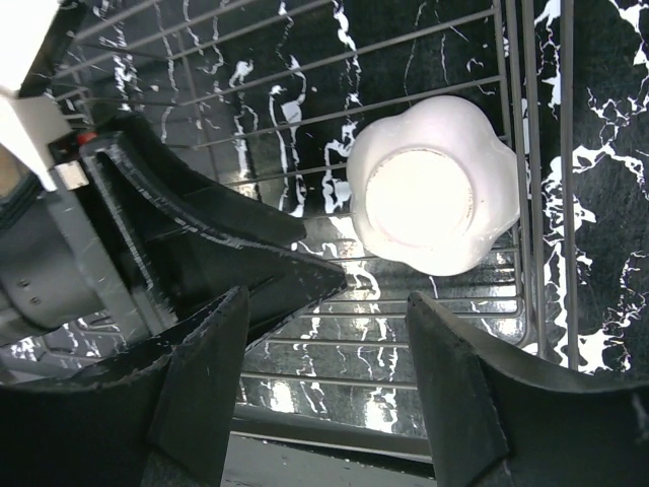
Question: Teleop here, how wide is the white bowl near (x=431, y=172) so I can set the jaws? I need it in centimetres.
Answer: 8.6

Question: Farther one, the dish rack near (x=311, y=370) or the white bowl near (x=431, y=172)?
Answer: dish rack

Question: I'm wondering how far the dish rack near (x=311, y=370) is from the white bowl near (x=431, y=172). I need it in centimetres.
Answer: 21.2

